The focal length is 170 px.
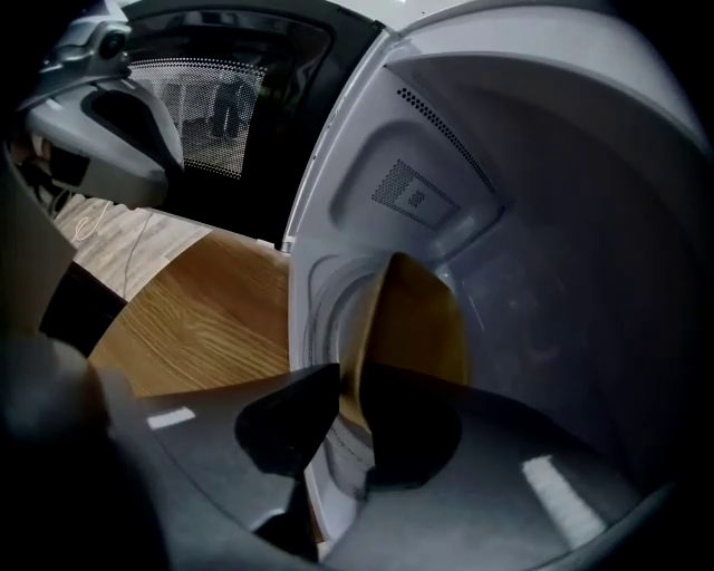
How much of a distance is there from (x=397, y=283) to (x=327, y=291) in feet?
0.223

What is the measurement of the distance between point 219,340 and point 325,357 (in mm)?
105

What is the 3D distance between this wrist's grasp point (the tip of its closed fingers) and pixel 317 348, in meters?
0.031

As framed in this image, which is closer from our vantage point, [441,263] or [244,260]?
[244,260]

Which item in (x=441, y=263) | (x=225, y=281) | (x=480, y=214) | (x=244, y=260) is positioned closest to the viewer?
(x=225, y=281)

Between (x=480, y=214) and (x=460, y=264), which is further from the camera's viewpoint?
(x=460, y=264)

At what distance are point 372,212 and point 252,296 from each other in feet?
0.560

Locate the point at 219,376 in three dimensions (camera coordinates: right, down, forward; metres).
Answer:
(-0.121, 0.086, 0.116)

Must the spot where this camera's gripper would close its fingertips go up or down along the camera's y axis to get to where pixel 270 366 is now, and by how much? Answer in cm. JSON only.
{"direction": "down", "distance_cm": 2.9}

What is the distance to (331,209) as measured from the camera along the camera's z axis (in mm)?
163

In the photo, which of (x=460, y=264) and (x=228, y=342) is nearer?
(x=228, y=342)

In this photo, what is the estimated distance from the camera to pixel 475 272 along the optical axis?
0.253 metres

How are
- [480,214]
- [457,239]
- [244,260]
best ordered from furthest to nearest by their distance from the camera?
[457,239], [480,214], [244,260]

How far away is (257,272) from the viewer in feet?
0.607

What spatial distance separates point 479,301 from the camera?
0.811ft

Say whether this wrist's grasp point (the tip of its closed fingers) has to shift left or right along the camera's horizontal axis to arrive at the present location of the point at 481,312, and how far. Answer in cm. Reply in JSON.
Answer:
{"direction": "right", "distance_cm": 22.0}

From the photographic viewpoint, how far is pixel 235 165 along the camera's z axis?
12.9 cm

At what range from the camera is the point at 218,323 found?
0.137 metres

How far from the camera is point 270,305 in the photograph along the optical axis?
17.4 centimetres

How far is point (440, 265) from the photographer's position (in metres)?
0.296

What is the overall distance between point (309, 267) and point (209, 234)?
147mm

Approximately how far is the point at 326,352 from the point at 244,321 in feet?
0.303

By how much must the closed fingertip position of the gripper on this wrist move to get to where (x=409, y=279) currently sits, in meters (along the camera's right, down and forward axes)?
(0.062, -0.054, 0.056)

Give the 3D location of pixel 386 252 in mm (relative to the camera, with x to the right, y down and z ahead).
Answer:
(47, -41, 240)

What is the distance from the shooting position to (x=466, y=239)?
24.9cm

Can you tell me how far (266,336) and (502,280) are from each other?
12.89 inches

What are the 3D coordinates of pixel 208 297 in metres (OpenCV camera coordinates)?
(-0.151, 0.017, 0.143)
